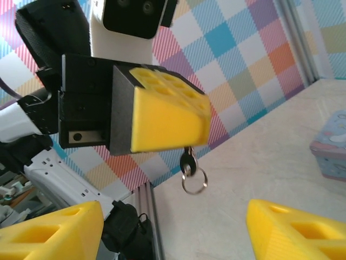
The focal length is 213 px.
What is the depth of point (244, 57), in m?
0.743
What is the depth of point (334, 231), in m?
0.064
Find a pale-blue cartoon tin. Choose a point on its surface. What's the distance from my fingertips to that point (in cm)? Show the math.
Where the fingertips would meet: pixel (173, 210), depth ≈ 9.3 cm
Pale-blue cartoon tin: pixel (330, 143), depth ≈ 38.1 cm
Forward = object depth - fingertip depth = 38.1 - 9.3 = 28.8 cm
Right of the fingertips ≈ 28.8 cm
Down from the fingertips ≈ -1.1 cm
Total distance = √(forward² + right² + down²) = √(28.8² + 28.8² + (-1.1)²) = 40.7 cm
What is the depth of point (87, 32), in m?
0.204
